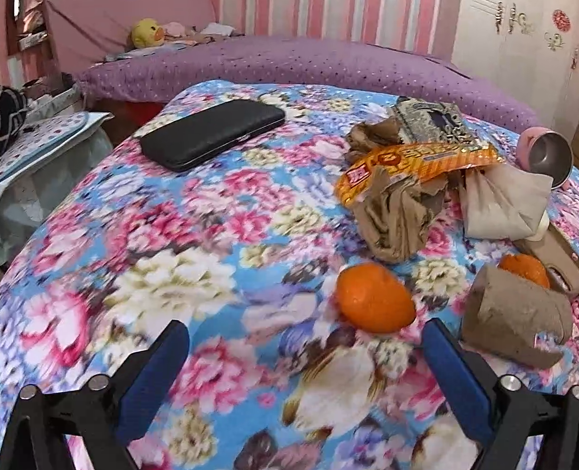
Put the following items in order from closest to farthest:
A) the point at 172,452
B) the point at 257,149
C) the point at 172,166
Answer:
the point at 172,452 → the point at 172,166 → the point at 257,149

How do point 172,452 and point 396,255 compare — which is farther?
point 396,255

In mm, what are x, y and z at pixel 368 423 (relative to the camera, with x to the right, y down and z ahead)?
(32, 78, 98)

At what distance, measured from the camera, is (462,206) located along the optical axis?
195mm

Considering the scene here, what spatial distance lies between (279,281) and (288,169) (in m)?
0.114

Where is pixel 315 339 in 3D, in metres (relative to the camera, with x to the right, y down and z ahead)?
(0.011, 0.043, 0.115)

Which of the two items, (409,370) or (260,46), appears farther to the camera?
(260,46)

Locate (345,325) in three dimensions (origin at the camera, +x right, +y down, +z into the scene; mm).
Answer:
(25, 40, 123)

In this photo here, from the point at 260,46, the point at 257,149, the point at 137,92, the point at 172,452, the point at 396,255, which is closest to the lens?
the point at 172,452

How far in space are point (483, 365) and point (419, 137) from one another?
0.214 meters

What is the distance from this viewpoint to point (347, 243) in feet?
0.575

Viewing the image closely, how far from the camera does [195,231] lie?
0.174 m

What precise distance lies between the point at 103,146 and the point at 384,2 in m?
2.730

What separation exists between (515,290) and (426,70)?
1224mm

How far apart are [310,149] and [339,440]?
236 millimetres

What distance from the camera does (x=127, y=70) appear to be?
939 millimetres

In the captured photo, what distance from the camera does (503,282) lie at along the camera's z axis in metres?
0.105

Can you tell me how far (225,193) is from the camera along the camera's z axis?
205mm

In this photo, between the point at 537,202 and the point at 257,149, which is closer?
the point at 537,202

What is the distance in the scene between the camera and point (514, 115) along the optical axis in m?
0.757

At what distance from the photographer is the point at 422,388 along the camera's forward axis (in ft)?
0.335

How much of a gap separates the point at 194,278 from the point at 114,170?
0.529 ft

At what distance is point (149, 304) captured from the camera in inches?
5.09
